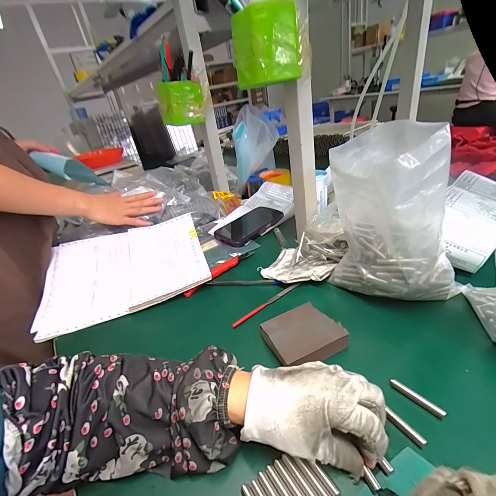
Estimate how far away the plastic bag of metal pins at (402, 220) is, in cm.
35.4
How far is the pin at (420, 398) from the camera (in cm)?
26.8
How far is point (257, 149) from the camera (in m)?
0.69
